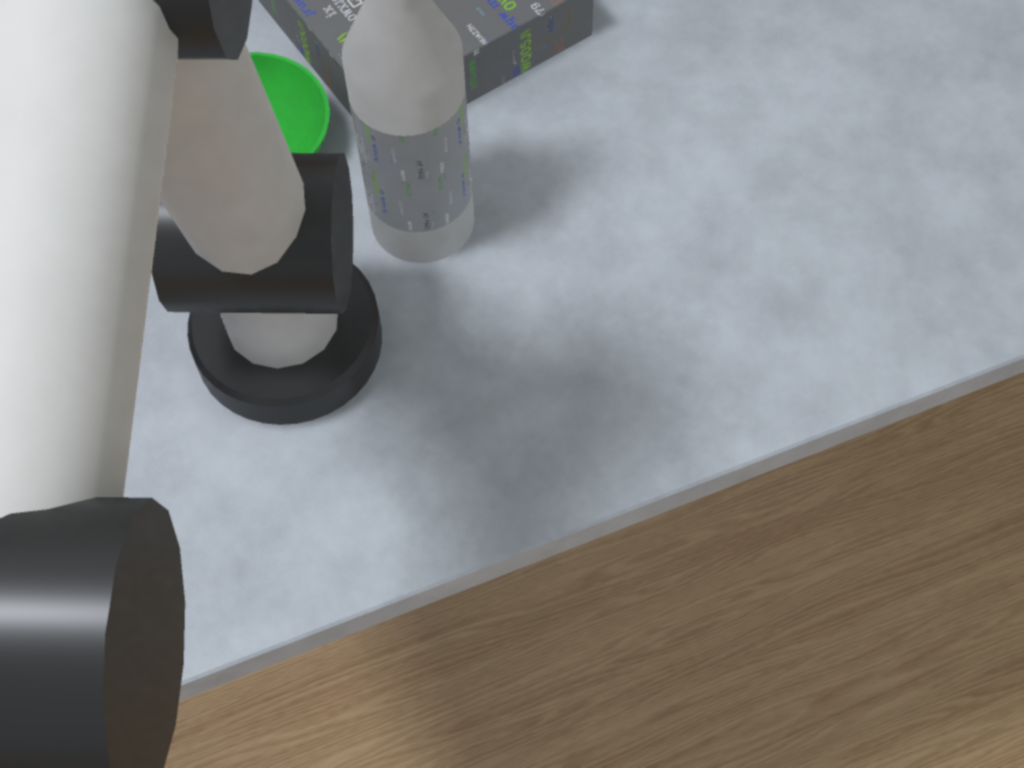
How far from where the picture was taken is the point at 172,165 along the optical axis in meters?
0.731

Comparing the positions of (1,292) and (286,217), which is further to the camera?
(286,217)

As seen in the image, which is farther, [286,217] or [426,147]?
[426,147]

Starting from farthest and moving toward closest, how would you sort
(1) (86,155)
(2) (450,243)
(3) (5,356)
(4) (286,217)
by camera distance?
1. (2) (450,243)
2. (4) (286,217)
3. (1) (86,155)
4. (3) (5,356)

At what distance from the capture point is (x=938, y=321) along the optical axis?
3.458 feet

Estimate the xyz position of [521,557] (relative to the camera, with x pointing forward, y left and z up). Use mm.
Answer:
(986, -6, -114)

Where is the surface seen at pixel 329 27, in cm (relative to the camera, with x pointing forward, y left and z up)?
(111.6, 13.6, 26.6)

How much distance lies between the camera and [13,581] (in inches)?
17.83

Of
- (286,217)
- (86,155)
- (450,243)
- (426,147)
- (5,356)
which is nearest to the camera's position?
(5,356)

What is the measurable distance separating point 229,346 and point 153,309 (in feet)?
0.295

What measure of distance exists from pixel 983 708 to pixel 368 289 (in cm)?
106.8

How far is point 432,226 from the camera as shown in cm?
104.5

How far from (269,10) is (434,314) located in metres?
0.310

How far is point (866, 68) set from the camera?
3.810ft

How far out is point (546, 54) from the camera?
1.163 m

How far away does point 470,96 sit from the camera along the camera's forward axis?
114.5cm

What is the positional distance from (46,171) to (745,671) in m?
1.400

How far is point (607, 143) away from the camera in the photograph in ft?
3.713

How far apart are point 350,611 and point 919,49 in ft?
2.043

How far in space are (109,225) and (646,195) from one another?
638 millimetres

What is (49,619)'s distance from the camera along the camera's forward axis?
1.466 ft

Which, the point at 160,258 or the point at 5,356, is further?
the point at 160,258

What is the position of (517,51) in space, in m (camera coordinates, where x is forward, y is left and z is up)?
(1.137, -0.004, 0.253)
